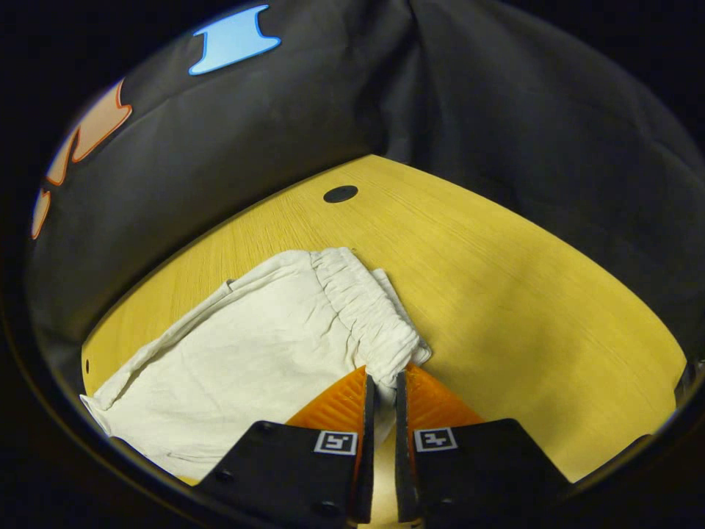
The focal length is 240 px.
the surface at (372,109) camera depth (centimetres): 36.9
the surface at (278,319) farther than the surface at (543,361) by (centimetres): 8.8
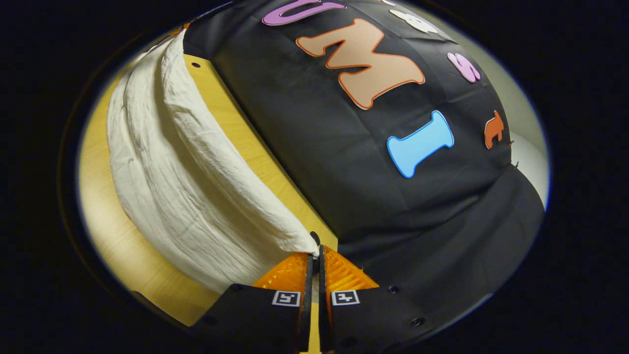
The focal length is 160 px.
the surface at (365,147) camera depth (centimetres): 42.5
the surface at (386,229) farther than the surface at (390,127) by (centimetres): 18.8
